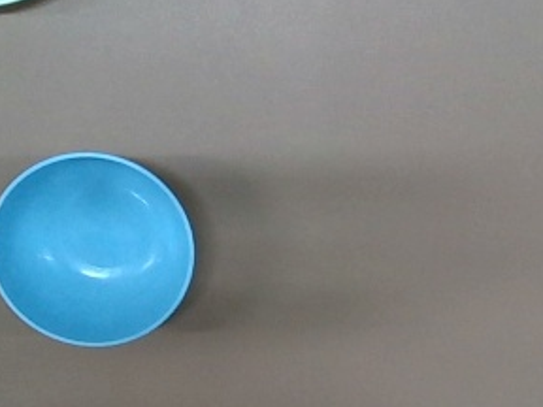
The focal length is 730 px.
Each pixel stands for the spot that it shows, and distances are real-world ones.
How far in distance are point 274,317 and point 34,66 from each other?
9.86 inches

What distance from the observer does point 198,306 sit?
55.6 centimetres

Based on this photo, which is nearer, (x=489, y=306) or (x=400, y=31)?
(x=400, y=31)

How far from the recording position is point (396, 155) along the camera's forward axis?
1.767ft

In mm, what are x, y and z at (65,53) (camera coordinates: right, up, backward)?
(-141, 102, -511)

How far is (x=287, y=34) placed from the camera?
0.516m

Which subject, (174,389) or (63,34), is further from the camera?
(174,389)

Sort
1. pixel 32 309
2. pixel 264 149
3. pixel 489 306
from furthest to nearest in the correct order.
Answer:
pixel 489 306 > pixel 264 149 > pixel 32 309

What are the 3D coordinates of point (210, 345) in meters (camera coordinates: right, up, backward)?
(-0.047, -0.110, -0.564)

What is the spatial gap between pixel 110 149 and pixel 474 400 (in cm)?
34.9

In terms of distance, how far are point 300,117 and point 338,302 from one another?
14.5 cm

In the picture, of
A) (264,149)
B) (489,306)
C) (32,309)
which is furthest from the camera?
(489,306)

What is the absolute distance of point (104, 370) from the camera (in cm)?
56.4

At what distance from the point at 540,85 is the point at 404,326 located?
0.209 meters

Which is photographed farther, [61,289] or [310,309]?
[310,309]

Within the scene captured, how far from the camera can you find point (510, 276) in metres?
0.564

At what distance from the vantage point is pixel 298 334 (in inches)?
22.25

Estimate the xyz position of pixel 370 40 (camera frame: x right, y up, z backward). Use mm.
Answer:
(70, 115, -520)

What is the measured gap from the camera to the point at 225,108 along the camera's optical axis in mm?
525

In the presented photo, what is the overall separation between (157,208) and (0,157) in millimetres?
117

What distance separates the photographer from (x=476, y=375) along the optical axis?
0.581m

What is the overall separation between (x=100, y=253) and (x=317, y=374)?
0.192m

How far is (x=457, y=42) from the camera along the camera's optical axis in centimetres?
52.3
